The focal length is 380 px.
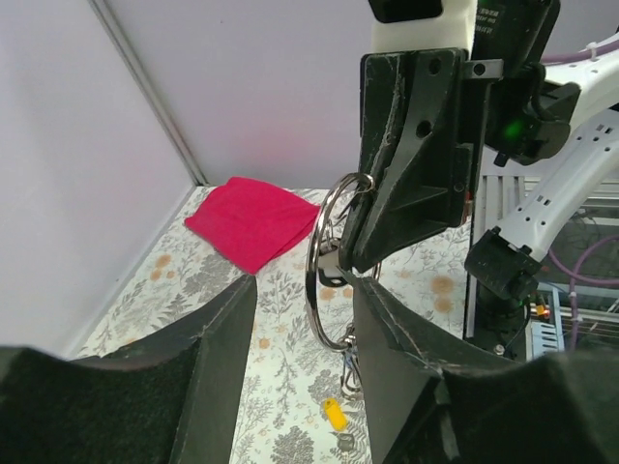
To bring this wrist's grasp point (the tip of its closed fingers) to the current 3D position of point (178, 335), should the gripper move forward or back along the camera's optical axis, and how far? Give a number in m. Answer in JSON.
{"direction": "back", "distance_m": 0.065}

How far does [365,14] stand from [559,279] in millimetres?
549

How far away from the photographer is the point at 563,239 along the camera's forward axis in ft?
2.163

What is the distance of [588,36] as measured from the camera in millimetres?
582

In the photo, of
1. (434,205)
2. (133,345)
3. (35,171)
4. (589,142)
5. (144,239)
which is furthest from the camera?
(144,239)

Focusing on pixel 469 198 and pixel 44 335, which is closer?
pixel 469 198

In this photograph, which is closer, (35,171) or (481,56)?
(481,56)

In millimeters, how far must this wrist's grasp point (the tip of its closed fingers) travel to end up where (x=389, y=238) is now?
73

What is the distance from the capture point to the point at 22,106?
64.7cm

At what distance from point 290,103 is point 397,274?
0.427 metres

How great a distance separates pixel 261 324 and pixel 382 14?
0.568 meters

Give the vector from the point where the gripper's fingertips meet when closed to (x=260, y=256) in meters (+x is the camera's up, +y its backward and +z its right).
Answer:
(-0.021, -0.633, -0.103)

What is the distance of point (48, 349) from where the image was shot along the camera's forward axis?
721mm

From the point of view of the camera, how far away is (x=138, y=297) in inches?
31.62

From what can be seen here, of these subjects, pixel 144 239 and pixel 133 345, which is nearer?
pixel 133 345

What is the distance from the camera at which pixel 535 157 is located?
307 mm

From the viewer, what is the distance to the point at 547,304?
23.00 inches

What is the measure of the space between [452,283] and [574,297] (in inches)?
7.07

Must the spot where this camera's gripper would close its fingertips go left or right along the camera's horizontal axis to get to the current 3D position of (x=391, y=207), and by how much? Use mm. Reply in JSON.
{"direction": "right", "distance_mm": 45}

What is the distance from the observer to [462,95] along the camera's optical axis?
211 mm

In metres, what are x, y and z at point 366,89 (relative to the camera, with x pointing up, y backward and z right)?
(0.084, -0.212, 0.031)

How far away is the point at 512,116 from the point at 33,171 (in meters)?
0.760

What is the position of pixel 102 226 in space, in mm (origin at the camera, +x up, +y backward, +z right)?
(23, -809, -455)

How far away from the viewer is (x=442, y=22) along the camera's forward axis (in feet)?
0.653

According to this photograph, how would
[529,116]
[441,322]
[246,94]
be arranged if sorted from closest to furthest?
[529,116] → [441,322] → [246,94]

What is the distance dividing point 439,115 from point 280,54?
2.076ft

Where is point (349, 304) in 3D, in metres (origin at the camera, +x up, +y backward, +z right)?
(-0.118, -0.668, 0.067)
